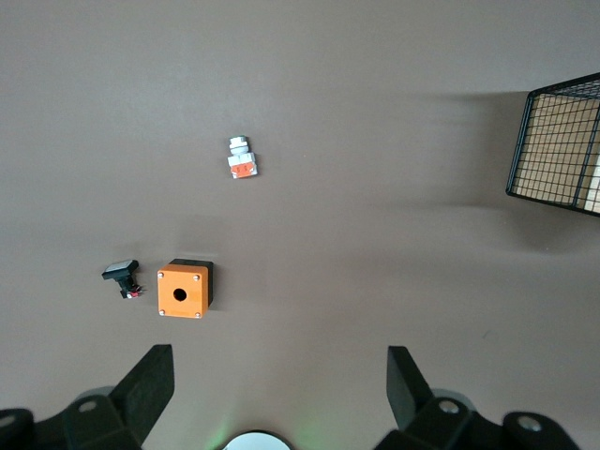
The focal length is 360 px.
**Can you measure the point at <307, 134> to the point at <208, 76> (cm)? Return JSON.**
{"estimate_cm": 17.8}

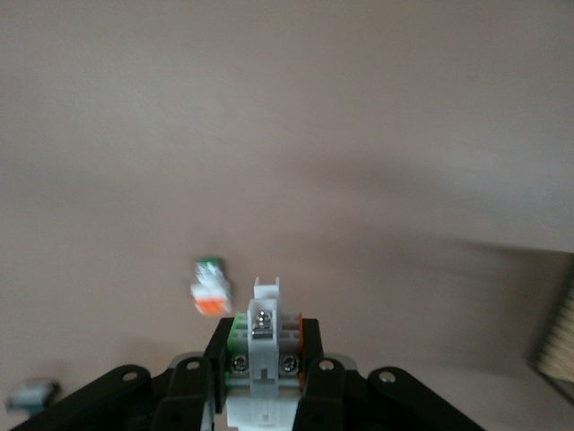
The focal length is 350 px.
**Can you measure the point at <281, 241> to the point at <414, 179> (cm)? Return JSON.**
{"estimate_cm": 17.3}

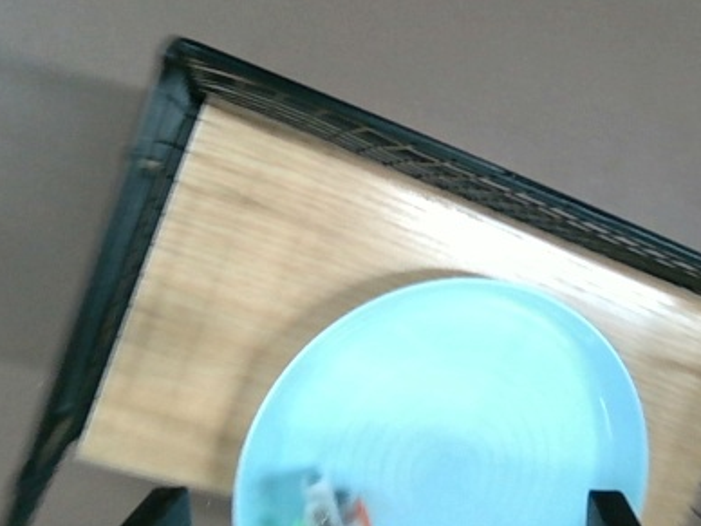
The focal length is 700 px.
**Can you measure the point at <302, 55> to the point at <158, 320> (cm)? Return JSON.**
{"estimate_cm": 21.6}

